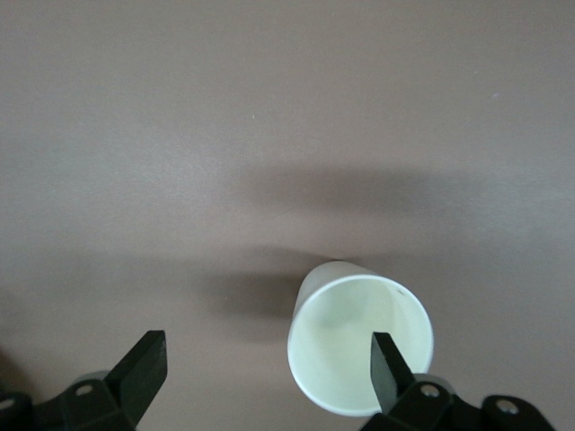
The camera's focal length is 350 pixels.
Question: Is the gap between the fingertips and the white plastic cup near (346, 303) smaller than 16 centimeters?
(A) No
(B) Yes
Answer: (B) Yes

